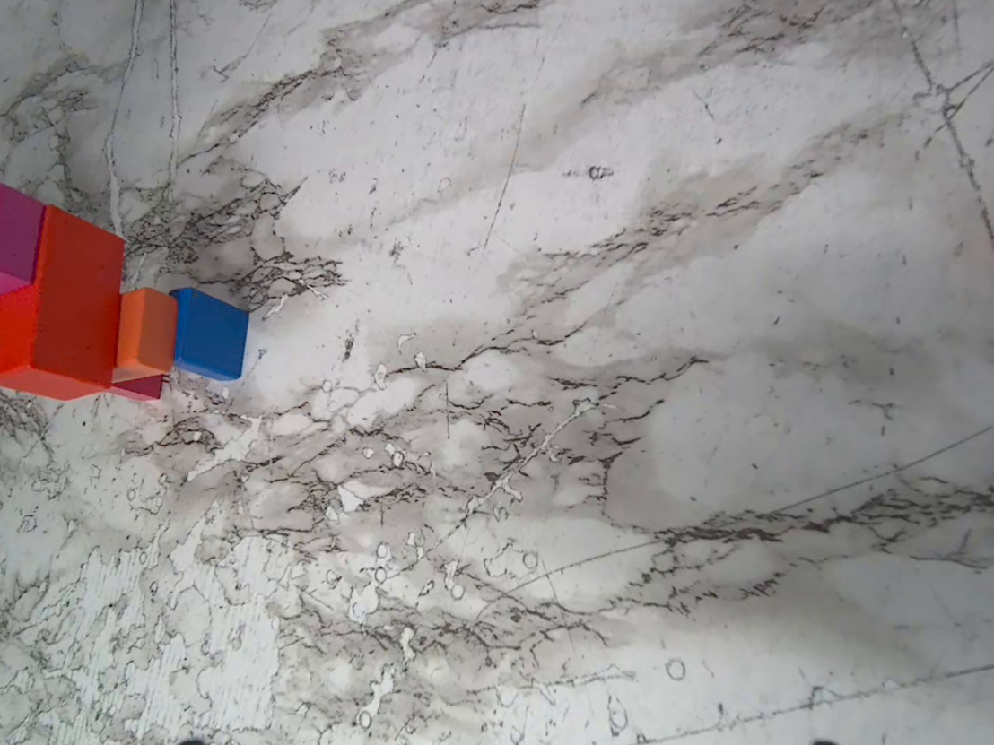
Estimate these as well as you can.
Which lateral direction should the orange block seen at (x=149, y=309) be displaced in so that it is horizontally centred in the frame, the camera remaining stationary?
right
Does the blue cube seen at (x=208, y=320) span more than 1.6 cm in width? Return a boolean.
True
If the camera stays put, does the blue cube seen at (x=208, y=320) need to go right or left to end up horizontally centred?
right
